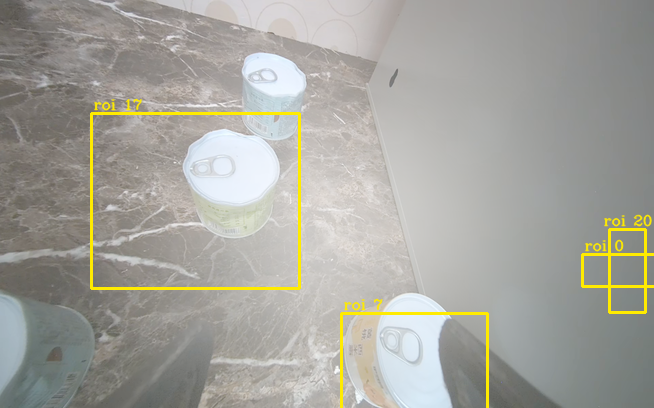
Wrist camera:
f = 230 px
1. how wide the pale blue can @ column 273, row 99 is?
About 7.1 cm across.
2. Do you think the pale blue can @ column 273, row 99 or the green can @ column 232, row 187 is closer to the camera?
The green can.
